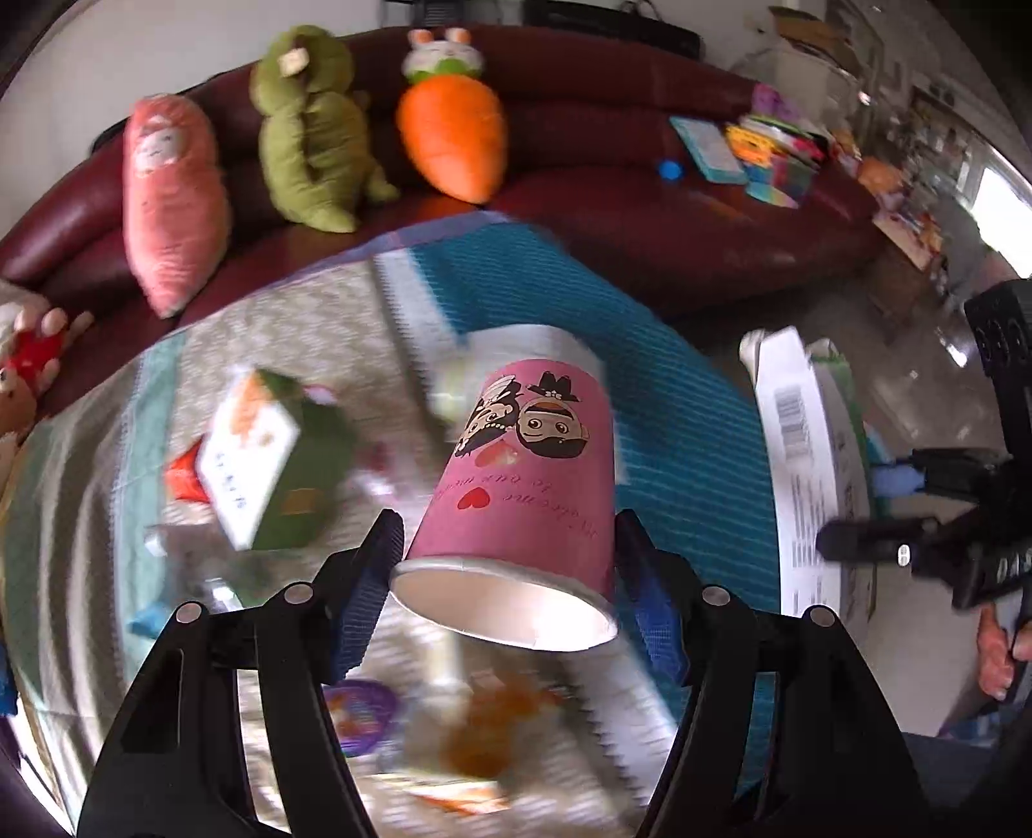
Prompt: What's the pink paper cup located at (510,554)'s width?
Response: Approx. 5.0 centimetres

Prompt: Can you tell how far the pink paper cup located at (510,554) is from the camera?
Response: Approx. 8.2 centimetres

